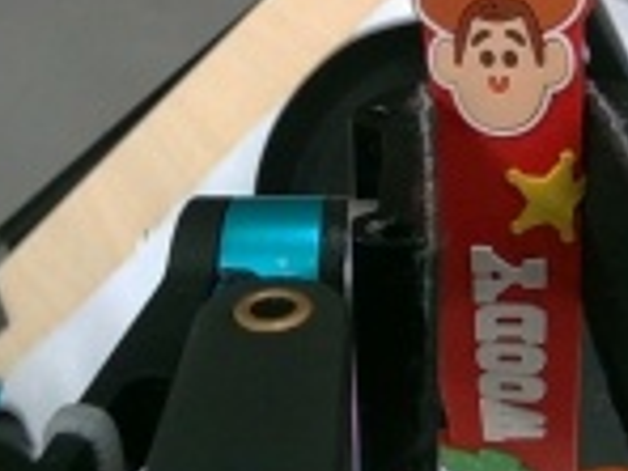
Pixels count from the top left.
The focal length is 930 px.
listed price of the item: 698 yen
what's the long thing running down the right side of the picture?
a red strap with a cartoon character
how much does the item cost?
the item costs 698 yen.
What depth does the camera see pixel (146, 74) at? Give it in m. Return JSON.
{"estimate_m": 1.45}
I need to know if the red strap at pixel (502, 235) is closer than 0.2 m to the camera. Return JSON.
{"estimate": true}
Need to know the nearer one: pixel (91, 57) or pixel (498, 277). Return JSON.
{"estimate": "pixel (498, 277)"}
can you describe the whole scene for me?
a close-up shows black mechanical-looking parts with a shiny blue cylinder between them. beside them is a red strap decorated with a cartoon face, a yellow star and some lettering. a light wood strip and a grey area are visible in the upper left.
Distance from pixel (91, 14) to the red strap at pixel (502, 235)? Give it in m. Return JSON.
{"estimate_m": 1.57}
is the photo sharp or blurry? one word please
blurry
